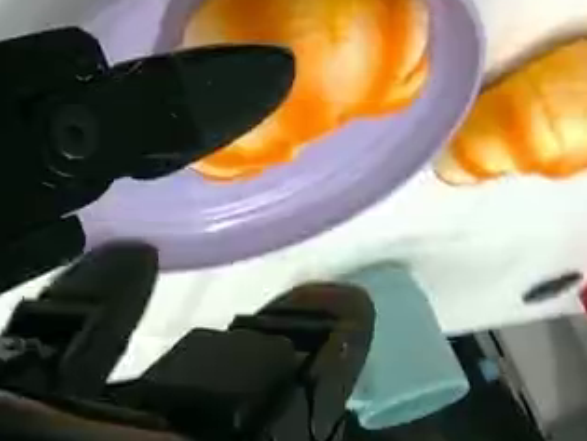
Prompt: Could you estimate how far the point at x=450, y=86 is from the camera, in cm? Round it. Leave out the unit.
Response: 32

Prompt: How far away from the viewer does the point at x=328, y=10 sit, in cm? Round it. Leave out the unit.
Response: 24

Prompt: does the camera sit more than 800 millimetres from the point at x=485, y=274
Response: No.

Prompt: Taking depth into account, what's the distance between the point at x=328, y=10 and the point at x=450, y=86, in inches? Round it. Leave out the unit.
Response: 4

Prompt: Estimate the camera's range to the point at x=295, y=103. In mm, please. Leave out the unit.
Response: 252

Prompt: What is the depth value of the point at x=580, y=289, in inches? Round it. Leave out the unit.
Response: 28

